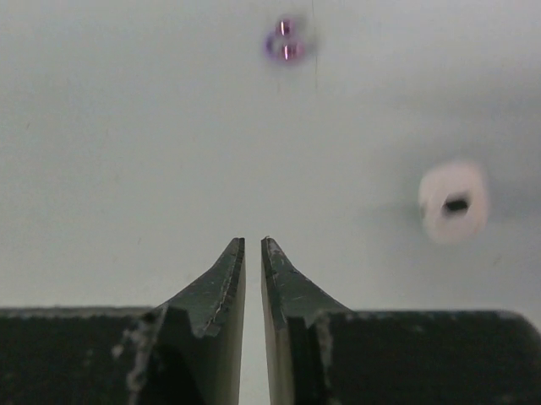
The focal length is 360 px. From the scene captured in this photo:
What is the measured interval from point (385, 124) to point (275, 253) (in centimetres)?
17.8

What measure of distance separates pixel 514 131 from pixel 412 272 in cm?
13.5

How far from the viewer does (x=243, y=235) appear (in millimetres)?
249

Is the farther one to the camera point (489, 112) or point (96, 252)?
point (489, 112)

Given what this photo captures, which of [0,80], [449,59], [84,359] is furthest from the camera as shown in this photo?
[449,59]

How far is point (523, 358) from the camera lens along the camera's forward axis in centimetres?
3.3

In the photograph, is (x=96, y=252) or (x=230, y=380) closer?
(x=230, y=380)

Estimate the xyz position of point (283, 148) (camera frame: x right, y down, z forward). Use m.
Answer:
(0.009, -0.037, 0.249)

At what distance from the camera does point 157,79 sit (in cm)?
23.0

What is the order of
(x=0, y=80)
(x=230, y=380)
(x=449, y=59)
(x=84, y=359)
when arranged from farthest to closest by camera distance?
(x=449, y=59), (x=0, y=80), (x=230, y=380), (x=84, y=359)

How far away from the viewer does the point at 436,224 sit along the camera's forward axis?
0.831 ft

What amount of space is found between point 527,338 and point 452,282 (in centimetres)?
27.9

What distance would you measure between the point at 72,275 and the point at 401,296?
0.763ft

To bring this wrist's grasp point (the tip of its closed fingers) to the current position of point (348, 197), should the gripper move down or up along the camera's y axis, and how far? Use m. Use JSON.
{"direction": "up", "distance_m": 0.021}

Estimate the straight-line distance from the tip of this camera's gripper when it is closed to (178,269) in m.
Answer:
0.111

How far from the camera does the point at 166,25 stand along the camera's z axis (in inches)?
9.00

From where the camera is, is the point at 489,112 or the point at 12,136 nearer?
the point at 12,136

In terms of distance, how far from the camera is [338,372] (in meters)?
0.033

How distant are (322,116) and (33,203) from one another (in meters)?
0.197

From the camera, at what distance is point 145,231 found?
0.235 metres

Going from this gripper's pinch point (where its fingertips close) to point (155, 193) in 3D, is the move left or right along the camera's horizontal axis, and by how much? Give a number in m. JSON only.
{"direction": "left", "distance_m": 0.068}

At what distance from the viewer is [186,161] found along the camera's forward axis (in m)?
0.237

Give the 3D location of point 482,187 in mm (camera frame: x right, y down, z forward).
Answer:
(161, -11, 282)

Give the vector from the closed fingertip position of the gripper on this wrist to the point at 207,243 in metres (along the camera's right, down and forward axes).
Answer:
(-0.035, 0.010, 0.095)

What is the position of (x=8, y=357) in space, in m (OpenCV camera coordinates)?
(-0.023, 0.014, 0.031)

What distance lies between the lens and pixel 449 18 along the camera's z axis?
0.267 metres

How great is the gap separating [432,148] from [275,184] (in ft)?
0.394
